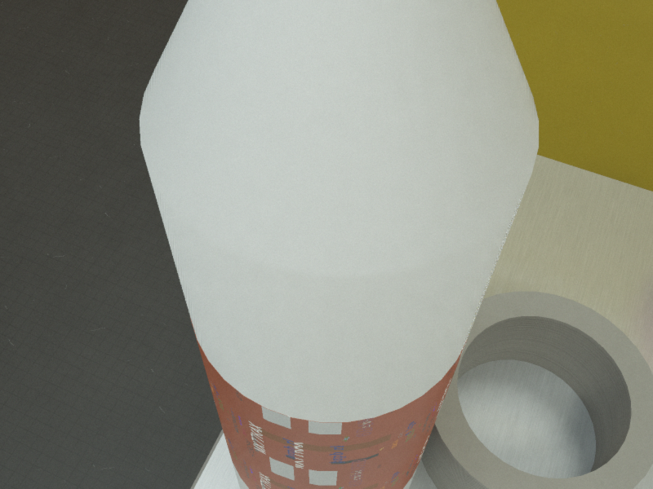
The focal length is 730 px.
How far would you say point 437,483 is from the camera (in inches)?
13.48

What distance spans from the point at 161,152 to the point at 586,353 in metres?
0.265

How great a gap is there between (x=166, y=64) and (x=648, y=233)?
1.187 feet

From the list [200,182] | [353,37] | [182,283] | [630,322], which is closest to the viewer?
[353,37]

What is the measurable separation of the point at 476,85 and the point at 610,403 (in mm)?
259

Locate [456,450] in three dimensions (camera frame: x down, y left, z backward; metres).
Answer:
(0.087, -0.055, -0.307)

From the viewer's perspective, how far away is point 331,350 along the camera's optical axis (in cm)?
16.5

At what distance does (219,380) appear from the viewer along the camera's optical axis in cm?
21.5

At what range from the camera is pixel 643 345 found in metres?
0.389

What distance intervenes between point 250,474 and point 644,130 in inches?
18.62

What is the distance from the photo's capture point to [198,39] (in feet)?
0.435

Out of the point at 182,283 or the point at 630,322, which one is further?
the point at 630,322

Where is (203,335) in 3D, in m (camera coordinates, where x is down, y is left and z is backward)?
(0.024, 0.033, -0.197)

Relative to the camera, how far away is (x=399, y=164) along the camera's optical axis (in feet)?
0.423

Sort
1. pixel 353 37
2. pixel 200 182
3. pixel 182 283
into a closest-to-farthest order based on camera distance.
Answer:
pixel 353 37 → pixel 200 182 → pixel 182 283

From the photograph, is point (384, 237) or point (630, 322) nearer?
point (384, 237)

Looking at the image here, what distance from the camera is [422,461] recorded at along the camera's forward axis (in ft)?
1.156

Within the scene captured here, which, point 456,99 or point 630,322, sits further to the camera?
point 630,322

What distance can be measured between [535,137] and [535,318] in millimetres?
206

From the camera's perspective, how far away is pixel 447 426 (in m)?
0.313

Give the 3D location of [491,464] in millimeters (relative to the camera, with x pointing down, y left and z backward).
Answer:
(92, -69, -304)

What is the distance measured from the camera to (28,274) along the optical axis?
1140mm
